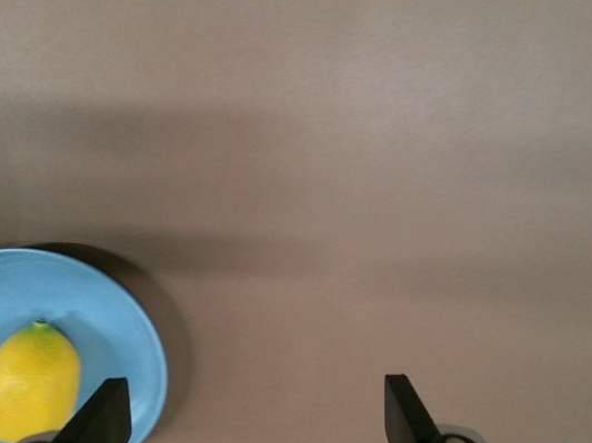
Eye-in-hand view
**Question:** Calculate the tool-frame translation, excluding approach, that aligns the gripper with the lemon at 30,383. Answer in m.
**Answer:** Left: 0.163 m, down: 0.064 m

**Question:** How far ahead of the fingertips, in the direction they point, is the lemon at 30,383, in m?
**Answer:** 0.123 m

